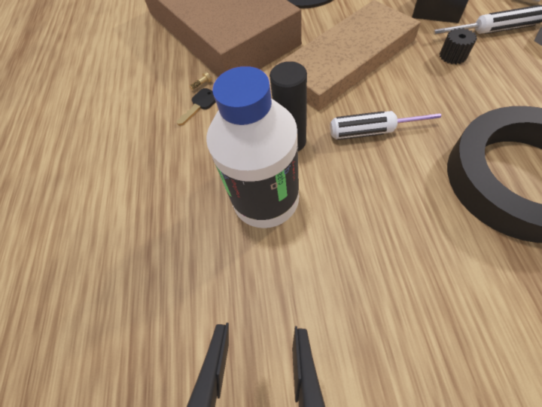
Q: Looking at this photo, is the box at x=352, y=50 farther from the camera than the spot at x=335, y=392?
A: Yep.
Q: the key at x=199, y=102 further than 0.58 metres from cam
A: Nope.
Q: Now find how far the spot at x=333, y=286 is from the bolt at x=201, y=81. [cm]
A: About 25.0 centimetres.
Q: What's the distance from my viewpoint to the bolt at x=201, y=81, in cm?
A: About 33.3 centimetres.
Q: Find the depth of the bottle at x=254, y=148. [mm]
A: About 175 millimetres.
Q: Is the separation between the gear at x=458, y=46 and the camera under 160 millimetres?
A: Nope.
